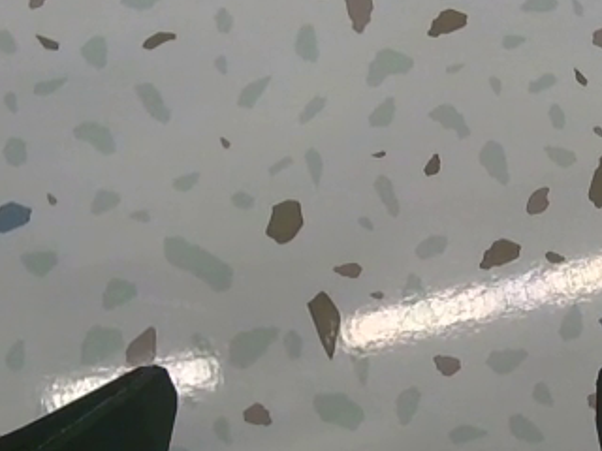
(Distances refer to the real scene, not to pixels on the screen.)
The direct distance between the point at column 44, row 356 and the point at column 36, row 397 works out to 0.016 metres.
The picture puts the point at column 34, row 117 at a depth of 0.322 metres.
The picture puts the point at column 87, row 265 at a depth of 0.308 metres.
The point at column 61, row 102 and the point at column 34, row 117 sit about 0.012 metres from each other.
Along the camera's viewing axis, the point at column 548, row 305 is 0.296 metres out.
